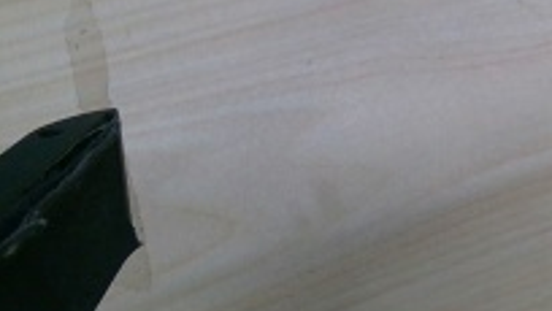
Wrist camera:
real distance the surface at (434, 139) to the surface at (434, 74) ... 1.9 cm
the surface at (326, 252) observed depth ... 15.2 cm
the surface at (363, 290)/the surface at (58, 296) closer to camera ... the surface at (58, 296)
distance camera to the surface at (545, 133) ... 15.3 cm
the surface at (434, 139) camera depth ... 15.6 cm
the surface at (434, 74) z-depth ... 16.1 cm
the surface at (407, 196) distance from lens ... 15.3 cm
